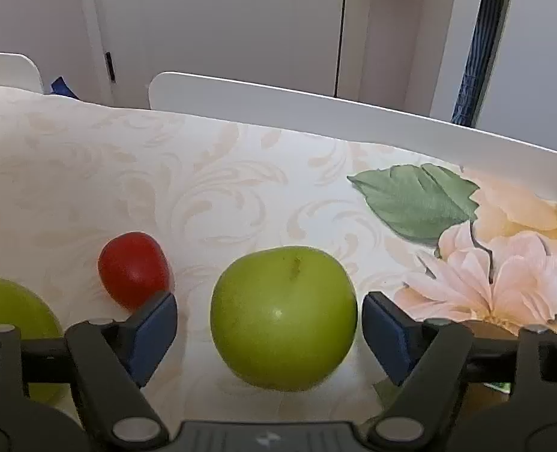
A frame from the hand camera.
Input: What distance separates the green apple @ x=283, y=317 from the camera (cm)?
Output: 13.9
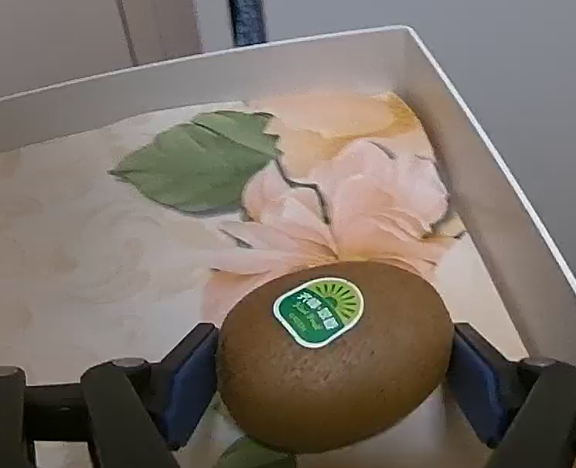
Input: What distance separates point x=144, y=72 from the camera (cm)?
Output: 22.8
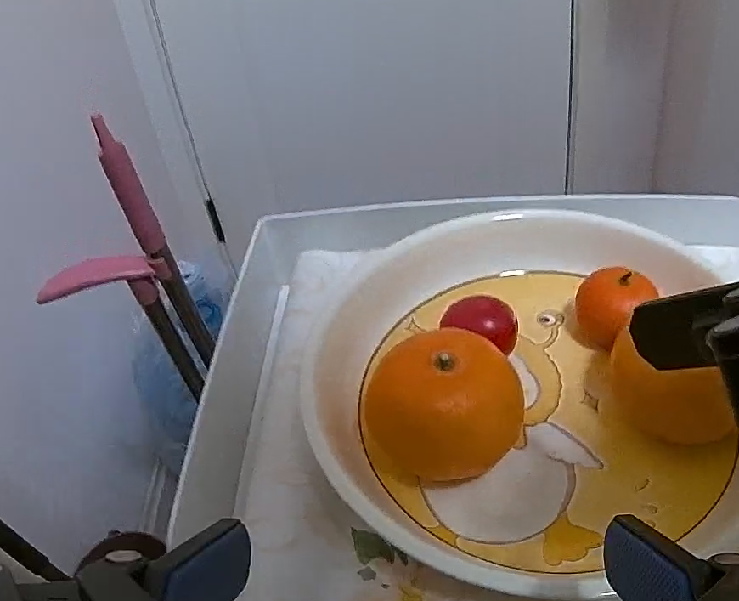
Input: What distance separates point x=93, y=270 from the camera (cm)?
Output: 46.2
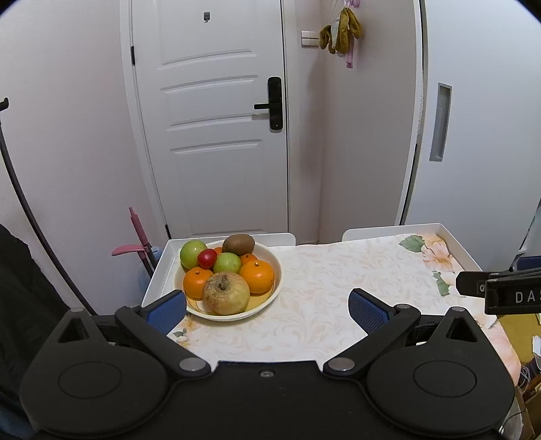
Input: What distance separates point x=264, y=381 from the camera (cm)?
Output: 5.5
